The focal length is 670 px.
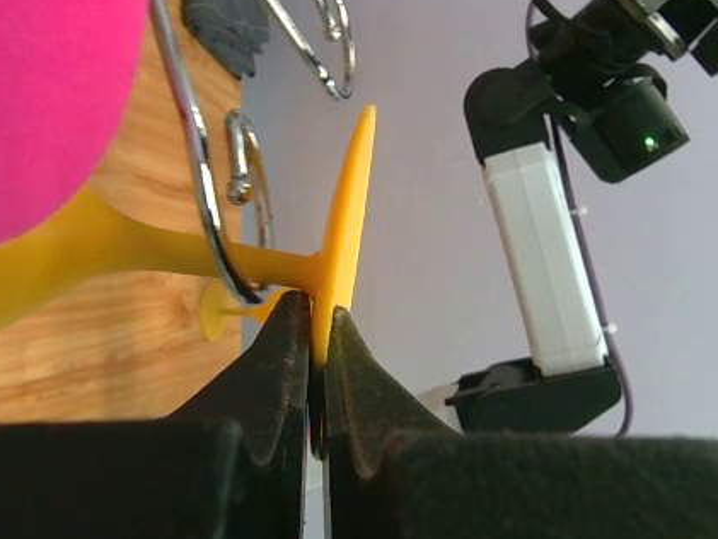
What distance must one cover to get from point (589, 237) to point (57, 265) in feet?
2.645

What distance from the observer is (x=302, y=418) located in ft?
0.283

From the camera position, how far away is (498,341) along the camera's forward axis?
88.8cm

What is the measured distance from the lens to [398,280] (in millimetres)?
923

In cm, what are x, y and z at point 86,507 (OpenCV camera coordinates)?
(-1.3, 1.1, 3.1)

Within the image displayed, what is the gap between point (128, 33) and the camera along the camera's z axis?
0.085 meters

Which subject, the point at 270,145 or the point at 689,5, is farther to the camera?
the point at 270,145

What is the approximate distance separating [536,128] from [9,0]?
47.8 centimetres

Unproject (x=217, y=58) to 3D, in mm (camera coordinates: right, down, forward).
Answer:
(-186, -276, 848)

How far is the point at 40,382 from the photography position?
542mm

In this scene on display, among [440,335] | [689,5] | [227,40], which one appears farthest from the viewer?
[440,335]

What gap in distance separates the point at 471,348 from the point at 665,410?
0.240 m

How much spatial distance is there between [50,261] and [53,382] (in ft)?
1.567

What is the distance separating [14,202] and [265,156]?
90.3 cm

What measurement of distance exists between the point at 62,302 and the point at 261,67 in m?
0.527

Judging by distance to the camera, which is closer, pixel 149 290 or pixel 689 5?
pixel 689 5

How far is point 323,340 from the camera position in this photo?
11.6cm

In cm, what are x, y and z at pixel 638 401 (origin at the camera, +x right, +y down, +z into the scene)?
(34.0, 16.0, 84.1)

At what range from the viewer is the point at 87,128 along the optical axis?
84mm

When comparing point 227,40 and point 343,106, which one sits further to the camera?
point 343,106

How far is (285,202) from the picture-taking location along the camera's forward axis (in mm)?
956

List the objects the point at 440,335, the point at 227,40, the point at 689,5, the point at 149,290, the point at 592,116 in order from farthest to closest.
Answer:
the point at 440,335 > the point at 227,40 > the point at 149,290 > the point at 592,116 > the point at 689,5

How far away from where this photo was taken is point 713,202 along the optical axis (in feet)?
2.700
